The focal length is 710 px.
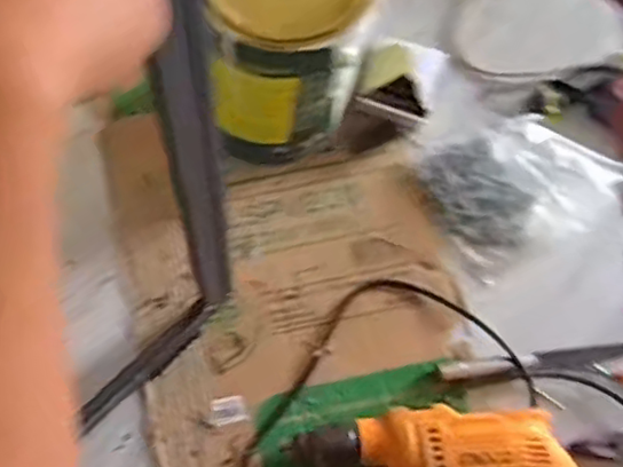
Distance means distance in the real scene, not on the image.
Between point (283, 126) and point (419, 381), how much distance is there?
11.35 inches

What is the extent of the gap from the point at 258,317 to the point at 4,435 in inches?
21.68

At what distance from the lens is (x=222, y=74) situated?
0.66m

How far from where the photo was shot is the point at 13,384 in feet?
0.63

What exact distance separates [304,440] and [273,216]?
240mm

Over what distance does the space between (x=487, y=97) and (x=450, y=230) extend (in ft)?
0.54

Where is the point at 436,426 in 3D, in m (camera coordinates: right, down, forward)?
(0.108, 0.175, 0.648)

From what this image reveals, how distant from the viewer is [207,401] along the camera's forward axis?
688mm

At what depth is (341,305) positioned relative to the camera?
0.74 m

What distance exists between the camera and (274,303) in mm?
740

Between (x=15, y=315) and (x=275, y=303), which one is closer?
(x=15, y=315)

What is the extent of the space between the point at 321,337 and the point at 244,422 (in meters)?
0.12

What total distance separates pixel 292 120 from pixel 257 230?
0.400 ft

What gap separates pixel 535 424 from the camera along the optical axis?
66.7 centimetres

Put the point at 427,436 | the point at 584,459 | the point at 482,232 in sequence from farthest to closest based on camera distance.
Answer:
the point at 482,232, the point at 584,459, the point at 427,436

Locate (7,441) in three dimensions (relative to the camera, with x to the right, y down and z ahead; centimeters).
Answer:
(-8.8, 6.0, 18.8)

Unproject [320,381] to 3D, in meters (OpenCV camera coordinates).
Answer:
(0.005, 0.149, 0.704)

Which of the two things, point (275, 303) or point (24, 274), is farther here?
point (275, 303)

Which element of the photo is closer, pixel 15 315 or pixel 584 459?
pixel 15 315

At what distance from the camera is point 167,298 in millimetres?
715

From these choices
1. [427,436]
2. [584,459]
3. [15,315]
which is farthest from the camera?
[584,459]

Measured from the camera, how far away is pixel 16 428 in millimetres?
192

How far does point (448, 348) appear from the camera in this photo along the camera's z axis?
2.456ft
